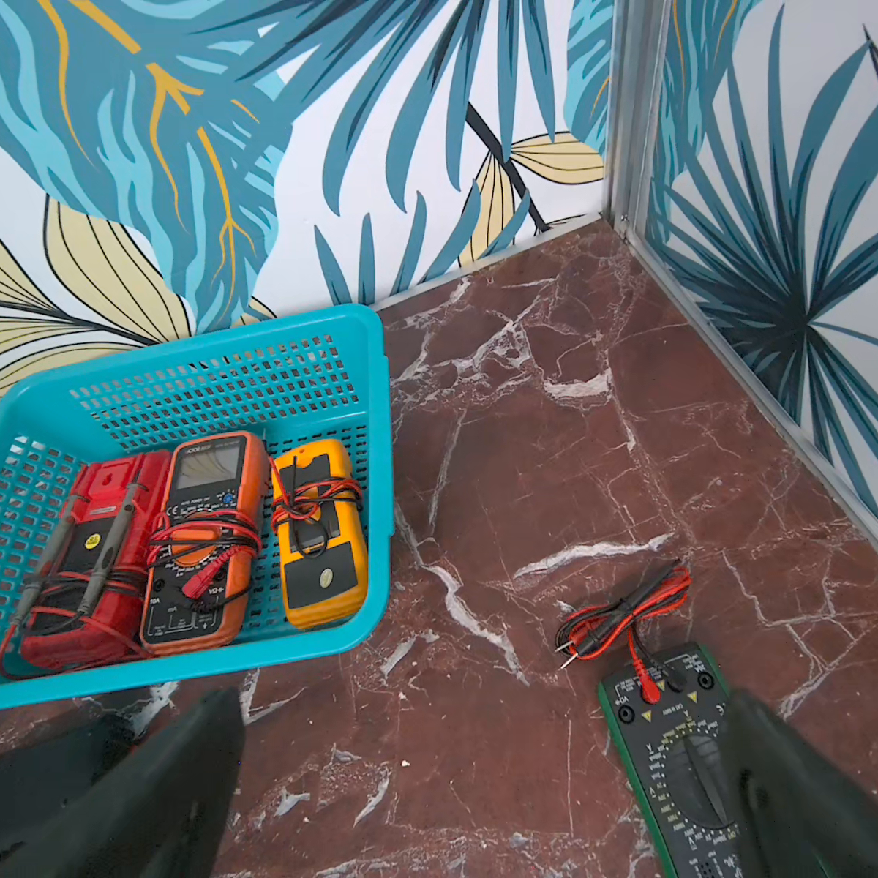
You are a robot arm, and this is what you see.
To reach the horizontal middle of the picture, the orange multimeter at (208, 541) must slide right.
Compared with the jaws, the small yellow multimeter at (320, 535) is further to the left in the image.
